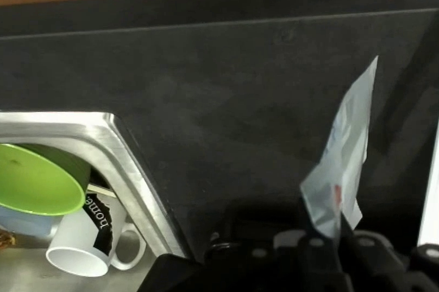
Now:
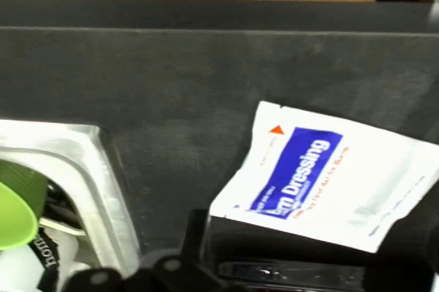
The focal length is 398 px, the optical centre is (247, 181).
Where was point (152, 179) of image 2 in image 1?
[166, 155]
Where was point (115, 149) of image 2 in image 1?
[130, 131]
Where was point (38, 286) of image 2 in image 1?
[94, 245]
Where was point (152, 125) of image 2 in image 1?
[156, 109]
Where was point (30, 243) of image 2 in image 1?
[85, 208]
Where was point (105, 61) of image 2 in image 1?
[106, 58]
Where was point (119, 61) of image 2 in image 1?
[117, 57]
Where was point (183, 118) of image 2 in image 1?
[182, 102]
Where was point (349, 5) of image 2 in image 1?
out of view
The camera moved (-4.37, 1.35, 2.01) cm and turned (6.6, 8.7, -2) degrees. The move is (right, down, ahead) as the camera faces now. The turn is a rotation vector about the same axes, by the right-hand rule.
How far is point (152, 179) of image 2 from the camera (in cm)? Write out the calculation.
Match in image 1: (166, 155)
Lens distortion: small
With the camera's turn undone = (166, 155) rotated by (-6.6, -8.7, 2) degrees = (101, 197)
Disparity in x = 101 - 152 = -51 px
Pixels from centre = 101 - 247 = -146 px
Depth = (focal length * move right - pixels from centre * move ahead) / disparity = (398 * (-4.37) - (-146) * 2.01) / (-51) = (-1739.26 - (-293.46)) / (-51) = -1445.8 / (-51) = 28.3 cm
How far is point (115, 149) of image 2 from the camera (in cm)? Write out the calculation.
Match in image 1: (130, 131)
Lens distortion: small
With the camera's turn undone = (130, 131) rotated by (-6.6, -8.7, 2) degrees = (63, 170)
Disparity in x = 63 - 115 = -52 px
Pixels from centre = 63 - 247 = -184 px
Depth = (focal length * move right - pixels from centre * move ahead) / disparity = (398 * (-4.37) - (-184) * 2.01) / (-52) = (-1739.26 - (-369.84)) / (-52) = -1369.42 / (-52) = 26.3 cm
